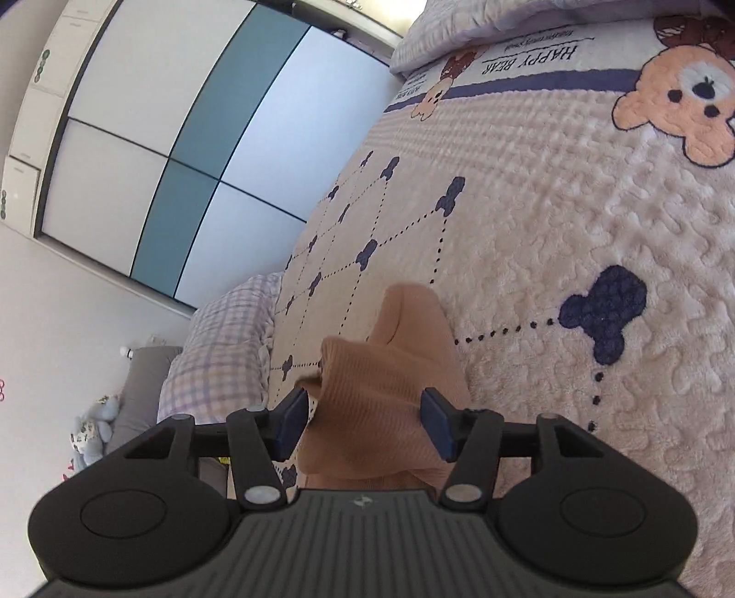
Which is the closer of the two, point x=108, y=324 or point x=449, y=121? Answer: Point x=449, y=121.
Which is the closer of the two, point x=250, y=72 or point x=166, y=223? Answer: Point x=250, y=72.
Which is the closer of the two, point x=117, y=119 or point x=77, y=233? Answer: Point x=117, y=119.
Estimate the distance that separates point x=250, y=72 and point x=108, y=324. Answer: 133 cm.
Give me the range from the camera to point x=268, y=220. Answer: 157 cm.
